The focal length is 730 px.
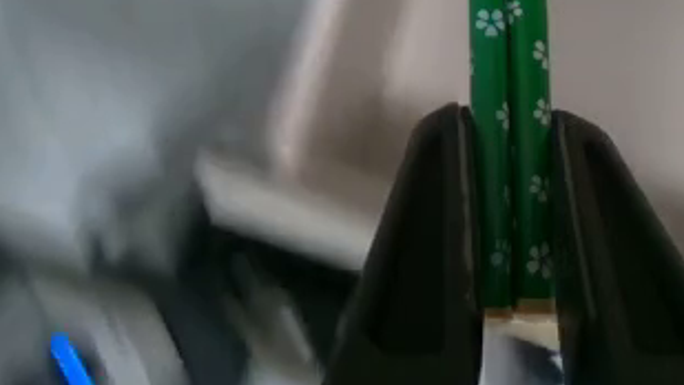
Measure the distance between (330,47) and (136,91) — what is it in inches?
26.84

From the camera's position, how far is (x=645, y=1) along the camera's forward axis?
538mm

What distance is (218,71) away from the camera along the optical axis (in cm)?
107.4

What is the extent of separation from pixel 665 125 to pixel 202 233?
1.157 ft

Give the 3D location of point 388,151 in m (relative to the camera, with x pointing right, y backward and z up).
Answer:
(0.040, -0.612, 0.035)

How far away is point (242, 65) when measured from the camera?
3.473ft

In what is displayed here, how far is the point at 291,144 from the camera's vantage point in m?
0.50

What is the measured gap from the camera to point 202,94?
42.62 inches

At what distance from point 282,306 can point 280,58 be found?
62.0 centimetres

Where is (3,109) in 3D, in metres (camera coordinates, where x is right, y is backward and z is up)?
(-0.521, -1.217, 0.132)

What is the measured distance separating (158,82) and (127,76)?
55 millimetres

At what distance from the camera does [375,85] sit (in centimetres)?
60.2

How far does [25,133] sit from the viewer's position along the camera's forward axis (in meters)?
1.20

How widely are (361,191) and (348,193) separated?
2.2cm

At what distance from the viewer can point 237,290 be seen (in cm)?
47.8

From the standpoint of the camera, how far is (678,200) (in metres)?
0.53

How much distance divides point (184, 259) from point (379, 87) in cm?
21.9

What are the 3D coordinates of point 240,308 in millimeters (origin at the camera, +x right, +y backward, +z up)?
(-61, -469, -72)
